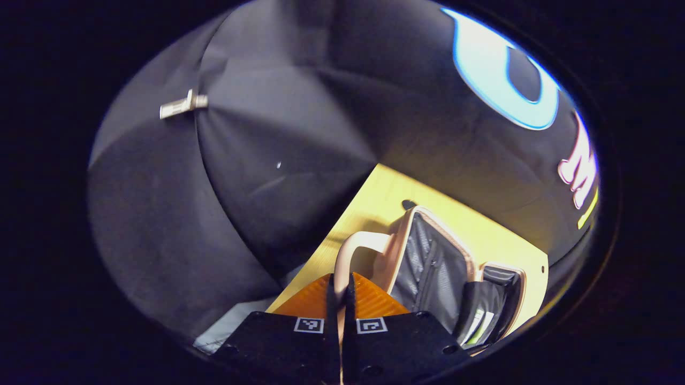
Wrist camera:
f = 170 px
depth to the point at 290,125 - 352 mm
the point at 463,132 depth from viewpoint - 282 mm
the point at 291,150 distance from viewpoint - 402 mm
